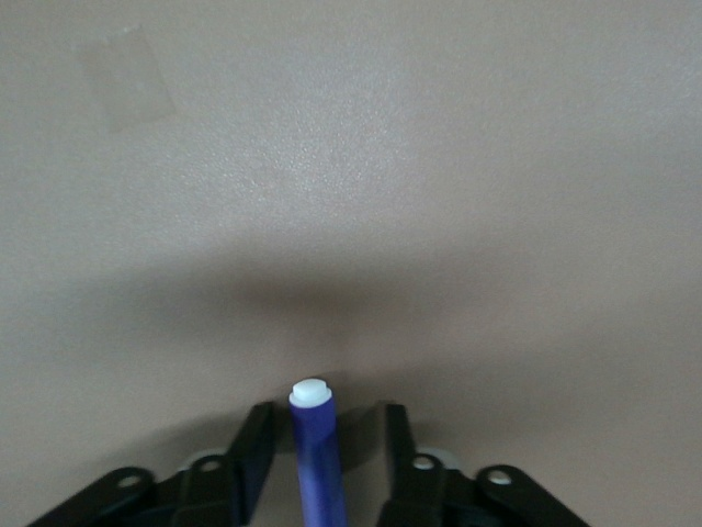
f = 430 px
**I need the actual distance from the dark purple pen at pixel (315, 440) to the point at (404, 122), not the on-screen one. Answer in a sentence.**
distance from the dark purple pen at pixel (315, 440) to the point at (404, 122) is roughly 11.3 cm

**How far away from the viewer does the point at (476, 374) sit? Answer in a sentence.**
From the viewpoint of this photo, the point at (476, 374) is 16.0 cm away.

**Determine the distance from the point at (476, 374) to the point at (476, 245). Answer in a sentence.**
Measured in 3D, the distance from the point at (476, 374) to the point at (476, 245) is 4.9 cm.

**how far away is the dark purple pen at pixel (315, 440) from the camera in this shot
Answer in a sentence.**
The distance between the lens and the dark purple pen at pixel (315, 440) is 14.5 cm.

**Depth of the point at (404, 122) from the viewer? Tell me briefly.**
The point at (404, 122) is at a depth of 14.5 cm.

**In this picture, how far from the camera is the point at (247, 281)? Answer in a sentence.**
Along the camera's viewing axis, the point at (247, 281) is 14.5 cm out.

**Work out how far the point at (452, 324) is from the camera's viewpoint. Answer in a sentence.**
The point at (452, 324) lies at roughly 15.6 cm from the camera.

